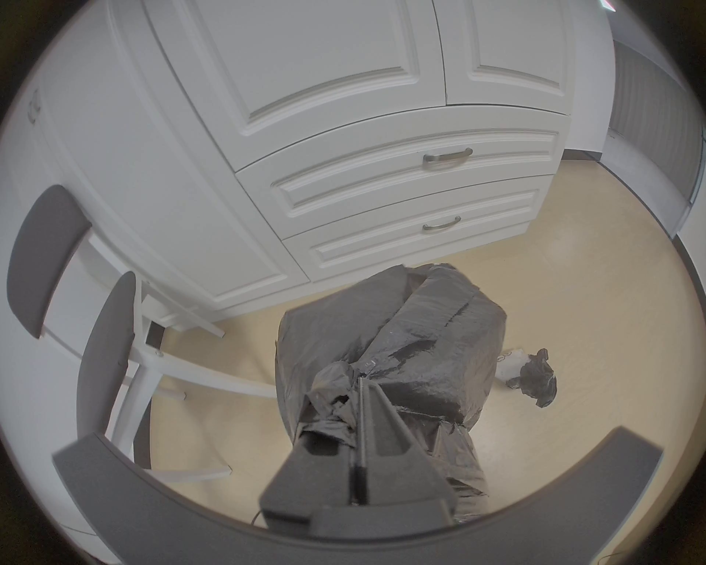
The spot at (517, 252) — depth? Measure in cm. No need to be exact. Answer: 52 centimetres.
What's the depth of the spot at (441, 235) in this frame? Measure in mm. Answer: The spot at (441, 235) sits about 500 millimetres away.
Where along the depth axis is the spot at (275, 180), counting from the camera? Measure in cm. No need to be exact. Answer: Looks like 31 centimetres.
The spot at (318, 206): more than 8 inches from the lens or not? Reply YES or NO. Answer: YES
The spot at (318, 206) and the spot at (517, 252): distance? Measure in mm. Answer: Just about 661 millimetres.
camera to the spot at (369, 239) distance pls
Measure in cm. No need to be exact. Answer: Somewhere near 47 centimetres.
